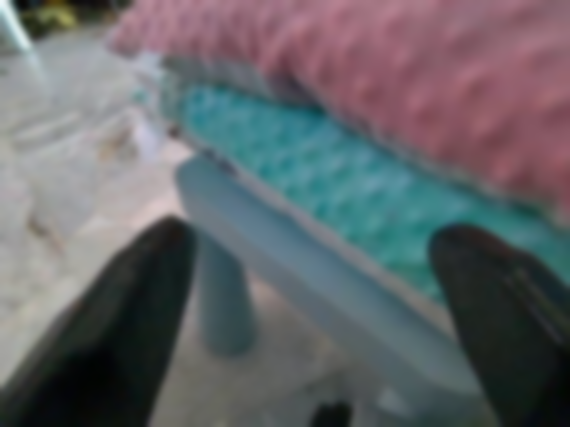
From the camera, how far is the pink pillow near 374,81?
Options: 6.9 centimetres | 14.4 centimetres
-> 14.4 centimetres
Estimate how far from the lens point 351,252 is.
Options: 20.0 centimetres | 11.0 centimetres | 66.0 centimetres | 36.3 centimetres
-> 20.0 centimetres
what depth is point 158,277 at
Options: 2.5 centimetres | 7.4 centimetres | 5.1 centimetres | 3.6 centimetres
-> 7.4 centimetres
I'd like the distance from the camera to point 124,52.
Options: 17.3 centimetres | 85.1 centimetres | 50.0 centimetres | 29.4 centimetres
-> 29.4 centimetres
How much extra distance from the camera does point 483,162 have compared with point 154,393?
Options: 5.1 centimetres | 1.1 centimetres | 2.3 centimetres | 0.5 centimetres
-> 5.1 centimetres
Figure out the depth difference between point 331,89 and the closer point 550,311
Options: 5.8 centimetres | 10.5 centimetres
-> 10.5 centimetres
